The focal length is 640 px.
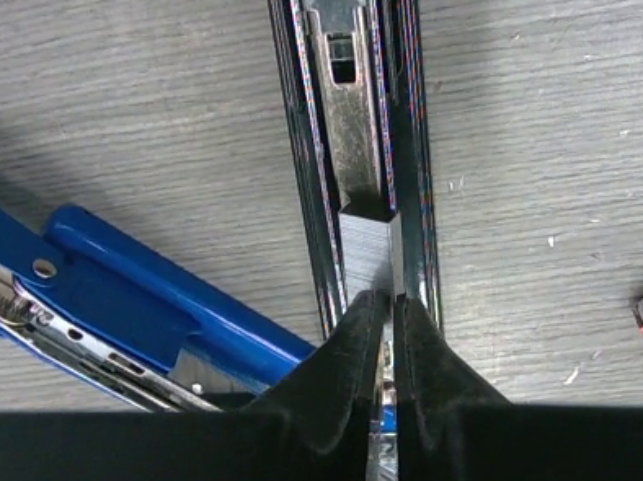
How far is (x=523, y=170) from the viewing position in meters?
0.16

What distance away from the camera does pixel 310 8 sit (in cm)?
11.6

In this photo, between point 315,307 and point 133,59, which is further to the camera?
point 315,307

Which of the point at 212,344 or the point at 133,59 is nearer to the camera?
the point at 133,59

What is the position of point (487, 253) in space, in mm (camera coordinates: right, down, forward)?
(48, 4, 181)

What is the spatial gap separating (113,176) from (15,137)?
2.6 cm

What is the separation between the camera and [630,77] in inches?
5.78

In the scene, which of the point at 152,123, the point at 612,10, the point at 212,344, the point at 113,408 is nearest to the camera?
the point at 612,10

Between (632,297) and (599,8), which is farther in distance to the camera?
(632,297)

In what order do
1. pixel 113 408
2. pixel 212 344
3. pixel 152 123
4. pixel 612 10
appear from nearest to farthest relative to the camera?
pixel 612 10 < pixel 152 123 < pixel 212 344 < pixel 113 408

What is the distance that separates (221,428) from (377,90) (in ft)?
0.31

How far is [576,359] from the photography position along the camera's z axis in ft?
0.66

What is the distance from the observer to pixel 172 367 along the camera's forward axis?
17.7 cm

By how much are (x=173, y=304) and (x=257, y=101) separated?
0.06 meters

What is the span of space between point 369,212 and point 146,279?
74 millimetres

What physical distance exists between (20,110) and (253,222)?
6.5 cm

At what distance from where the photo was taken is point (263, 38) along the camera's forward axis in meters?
0.15

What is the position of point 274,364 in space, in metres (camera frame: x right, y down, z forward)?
(-0.013, 0.037, 0.194)

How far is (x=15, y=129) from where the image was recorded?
0.17m

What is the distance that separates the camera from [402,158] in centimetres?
13.3

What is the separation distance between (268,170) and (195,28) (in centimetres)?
4.0

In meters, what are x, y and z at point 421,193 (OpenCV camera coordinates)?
(0.023, -0.011, 0.142)

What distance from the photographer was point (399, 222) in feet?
0.45
